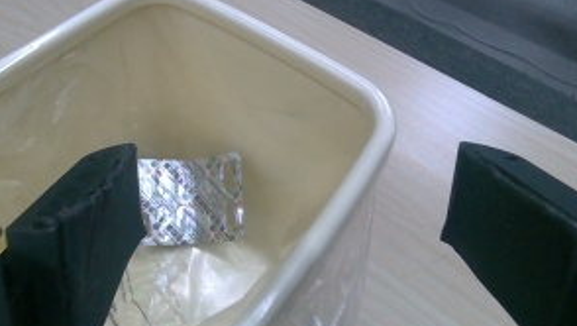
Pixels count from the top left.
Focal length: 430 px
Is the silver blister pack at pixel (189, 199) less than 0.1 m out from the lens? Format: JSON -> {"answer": false}
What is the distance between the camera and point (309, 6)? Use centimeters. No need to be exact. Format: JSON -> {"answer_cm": 47}
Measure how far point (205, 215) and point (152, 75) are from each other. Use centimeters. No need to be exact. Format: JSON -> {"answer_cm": 10}
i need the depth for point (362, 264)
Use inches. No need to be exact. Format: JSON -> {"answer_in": 12}
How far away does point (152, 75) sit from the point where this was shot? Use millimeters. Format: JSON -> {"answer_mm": 254}
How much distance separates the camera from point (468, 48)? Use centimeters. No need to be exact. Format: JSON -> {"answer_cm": 149}
